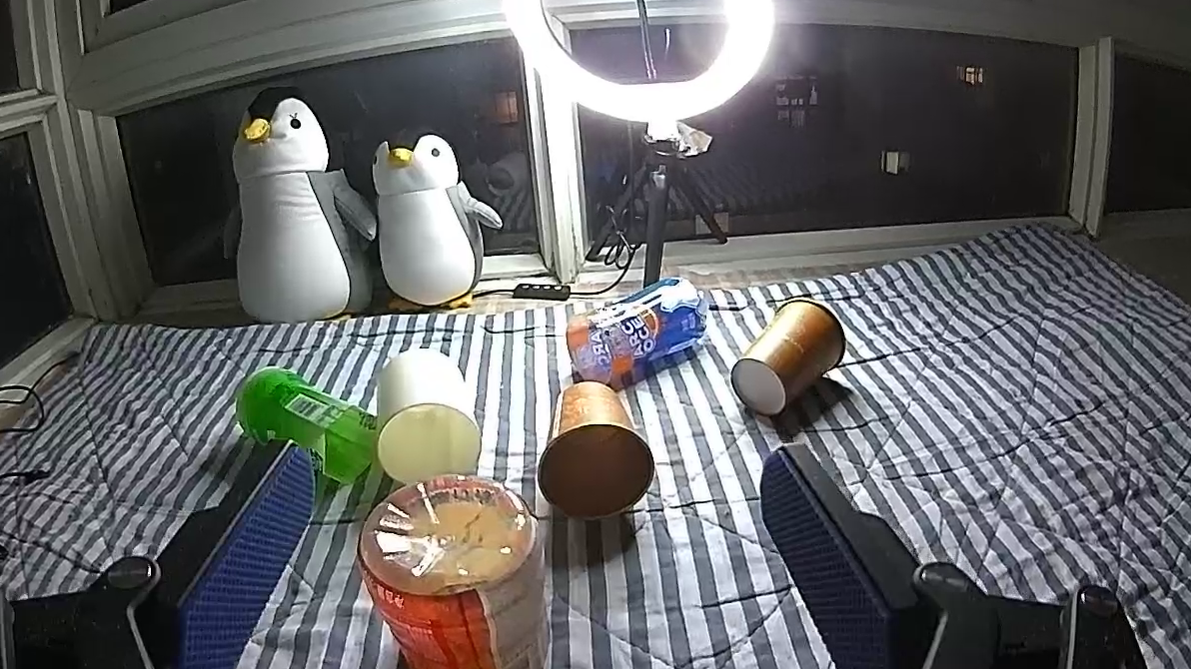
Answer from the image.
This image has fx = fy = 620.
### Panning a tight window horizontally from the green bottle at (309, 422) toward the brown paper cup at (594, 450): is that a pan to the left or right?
Right

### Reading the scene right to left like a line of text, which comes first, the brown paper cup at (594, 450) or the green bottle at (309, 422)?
The brown paper cup

